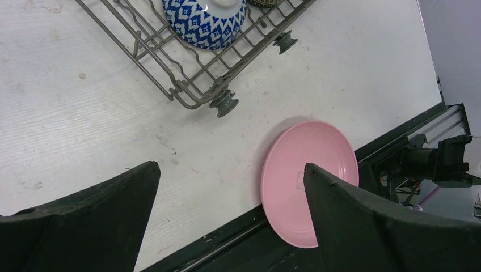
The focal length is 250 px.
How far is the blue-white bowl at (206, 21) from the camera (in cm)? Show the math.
Actual span ≈ 9.0 cm
Opposite edges: (171, 24), (241, 24)
Apparent span = 241 - 171 = 70 px
Distance = focal length * actual span / apparent span = 250 * 9.0 / 70 = 32.1 cm
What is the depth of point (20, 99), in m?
0.25
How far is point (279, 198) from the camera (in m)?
0.38
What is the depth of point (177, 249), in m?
0.32
